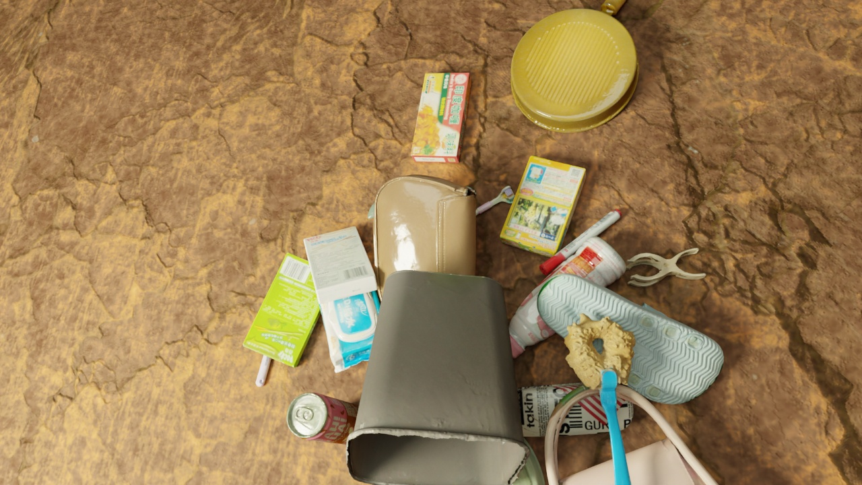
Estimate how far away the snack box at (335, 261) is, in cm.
91.2
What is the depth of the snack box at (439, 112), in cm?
101.3
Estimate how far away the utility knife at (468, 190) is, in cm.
97.5
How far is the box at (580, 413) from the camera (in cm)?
80.5
